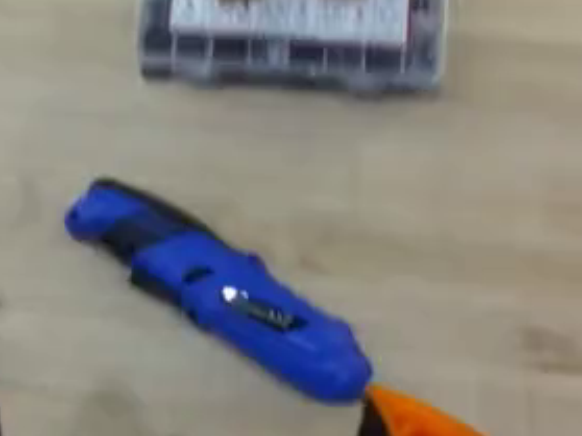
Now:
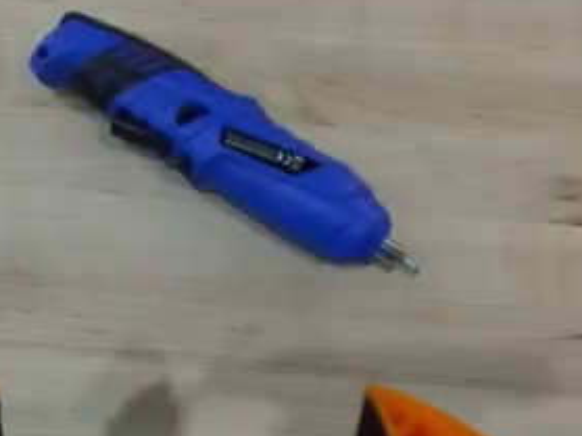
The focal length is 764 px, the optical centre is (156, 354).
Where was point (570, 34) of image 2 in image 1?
[535, 207]
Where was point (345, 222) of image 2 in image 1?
[332, 369]
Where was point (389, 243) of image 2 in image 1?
[373, 380]
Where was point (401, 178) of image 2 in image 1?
[388, 322]
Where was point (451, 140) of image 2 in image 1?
[432, 292]
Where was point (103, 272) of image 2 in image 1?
[120, 392]
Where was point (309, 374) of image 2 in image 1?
out of view
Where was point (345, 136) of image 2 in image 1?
[339, 284]
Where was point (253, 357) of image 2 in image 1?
out of view
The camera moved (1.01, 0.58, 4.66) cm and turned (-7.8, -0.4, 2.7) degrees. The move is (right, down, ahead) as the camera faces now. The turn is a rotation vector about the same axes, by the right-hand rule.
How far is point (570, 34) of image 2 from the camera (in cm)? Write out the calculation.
Match in image 1: (535, 207)
Lens distortion: small
Corrected for the turn = (535, 207) rotated by (7.8, 0.4, -2.7) degrees = (546, 76)
Parallax in y = 76 - 34 = 42 px
Pixels from centre = 76 - 354 = -278 px
Depth = (focal length · move down - pixels from centre · move ahead) / parallax = (764 · 0.58 - (-278) · 4.66) / 42 = (443.12 - (-1295.48)) / 42 = 1738.6 / 42 = 41.4 cm
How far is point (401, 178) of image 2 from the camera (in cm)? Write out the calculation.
Match in image 1: (388, 322)
Lens distortion: small
Corrected for the turn = (388, 322) rotated by (7.8, 0.4, -2.7) degrees = (393, 205)
Parallax in y = 205 - 178 = 27 px
Pixels from centre = 205 - 354 = -149 px
Depth = (focal length · move down - pixels from centre · move ahead) / parallax = (764 · 0.58 - (-149) · 4.66) / 27 = (443.12 - (-694.34)) / 27 = 1137.46 / 27 = 42.1 cm
